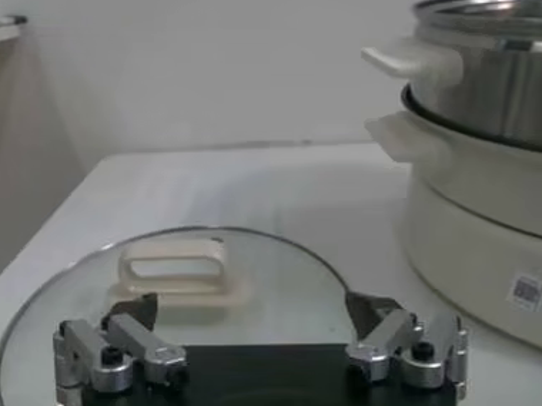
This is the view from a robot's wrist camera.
Of the surface at column 420, row 24 and the surface at column 481, row 101, the one nearer the lens is the surface at column 481, row 101.
Along the camera's viewing axis, the surface at column 465, row 70 is 302 millimeters out.
The depth of the surface at column 24, row 191 is 760 millimeters.
The surface at column 91, row 123 appears at a camera distance of 716 millimeters.
The surface at column 169, row 292 has a depth from the camera of 368 millimeters.
Looking through the camera, the surface at column 56, row 128 is about 718 millimeters away.
